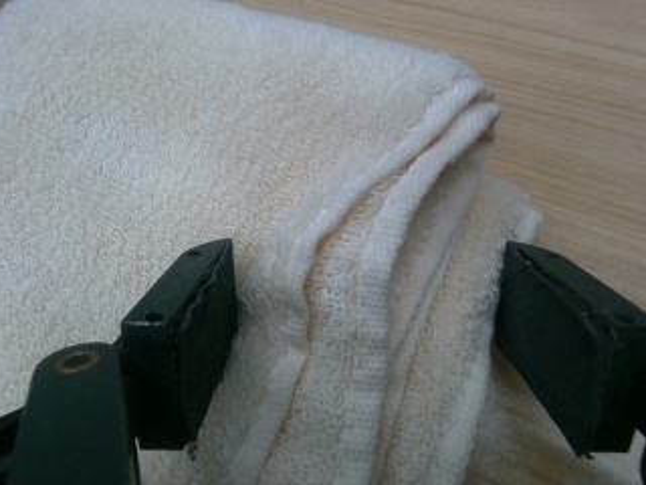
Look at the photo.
1. What distance is pixel (596, 106) from the camera at (cm)? Answer in a sentence.
Pixel (596, 106) sits about 13.5cm away.
2. Would pixel (297, 207) be farther from the viewpoint than pixel (598, 45)? Answer yes or no.
No
3. What is the depth value of pixel (267, 231) (cm)? Tell me briefly.
8.2cm or so.
